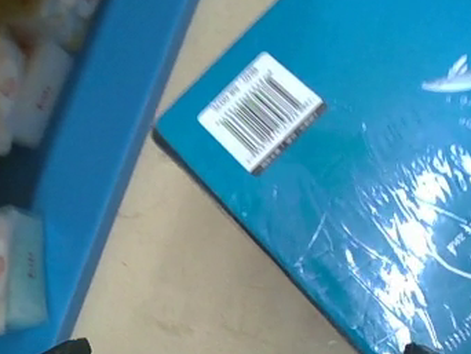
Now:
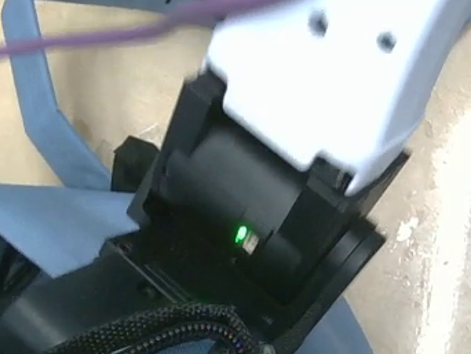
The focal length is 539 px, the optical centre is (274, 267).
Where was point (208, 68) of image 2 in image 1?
moved
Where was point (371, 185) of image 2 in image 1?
moved
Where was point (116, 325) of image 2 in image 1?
moved
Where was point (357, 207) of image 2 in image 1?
moved
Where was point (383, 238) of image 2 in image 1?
moved
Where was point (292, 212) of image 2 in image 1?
moved
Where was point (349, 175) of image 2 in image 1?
moved
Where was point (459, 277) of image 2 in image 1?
out of view
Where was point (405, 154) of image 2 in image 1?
out of view
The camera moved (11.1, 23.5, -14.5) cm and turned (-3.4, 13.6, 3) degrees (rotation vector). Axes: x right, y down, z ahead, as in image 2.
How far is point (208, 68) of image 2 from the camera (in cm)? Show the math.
In image 1: it moved, so can't triangulate
Depth by eye ≈ 16.1 cm
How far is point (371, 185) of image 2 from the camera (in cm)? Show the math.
In image 1: it moved, so can't triangulate
Depth by eye ≈ 16.6 cm
